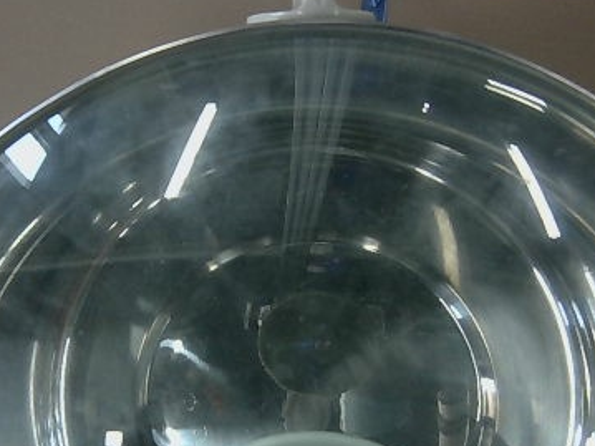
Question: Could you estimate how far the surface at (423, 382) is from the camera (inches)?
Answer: approximately 10.6 inches

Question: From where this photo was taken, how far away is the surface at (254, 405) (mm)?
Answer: approximately 273 millimeters

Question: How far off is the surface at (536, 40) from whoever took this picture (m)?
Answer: approximately 0.311 meters

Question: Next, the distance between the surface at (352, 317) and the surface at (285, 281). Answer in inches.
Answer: approximately 1.0 inches

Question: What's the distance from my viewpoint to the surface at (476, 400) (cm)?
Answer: approximately 26.8 centimeters

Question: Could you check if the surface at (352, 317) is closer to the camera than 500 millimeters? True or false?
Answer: true

